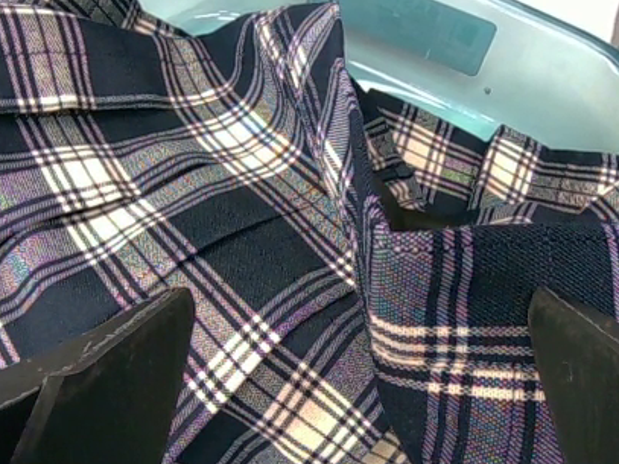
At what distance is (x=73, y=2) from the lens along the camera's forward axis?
33.7 cm

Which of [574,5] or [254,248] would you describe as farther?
[574,5]

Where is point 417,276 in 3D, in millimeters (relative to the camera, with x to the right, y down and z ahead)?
(26, 11, 143)

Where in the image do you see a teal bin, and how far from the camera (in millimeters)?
[482,22], 359 millimeters

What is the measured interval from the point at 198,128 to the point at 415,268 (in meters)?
0.23

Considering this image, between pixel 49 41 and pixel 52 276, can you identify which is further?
pixel 49 41

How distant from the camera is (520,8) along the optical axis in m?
0.35

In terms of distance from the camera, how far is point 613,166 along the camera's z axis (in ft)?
1.10

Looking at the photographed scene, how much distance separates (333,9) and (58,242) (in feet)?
0.53

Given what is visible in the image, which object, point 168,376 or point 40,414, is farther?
point 168,376

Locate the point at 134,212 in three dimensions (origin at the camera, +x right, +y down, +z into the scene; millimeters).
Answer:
(-83, -10, 294)

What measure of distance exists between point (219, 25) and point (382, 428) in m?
0.30

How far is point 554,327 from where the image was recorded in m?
0.13

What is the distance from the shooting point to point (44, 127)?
0.31 m

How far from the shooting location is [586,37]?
0.34 metres

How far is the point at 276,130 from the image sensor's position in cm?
33.7

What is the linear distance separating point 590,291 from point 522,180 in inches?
9.24

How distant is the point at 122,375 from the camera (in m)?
0.11
